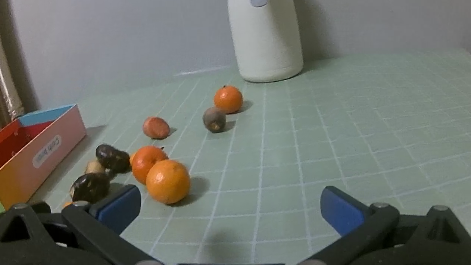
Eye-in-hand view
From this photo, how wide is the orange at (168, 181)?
3.8 centimeters
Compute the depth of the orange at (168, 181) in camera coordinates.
22.4 centimeters
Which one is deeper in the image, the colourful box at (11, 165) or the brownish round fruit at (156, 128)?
the brownish round fruit
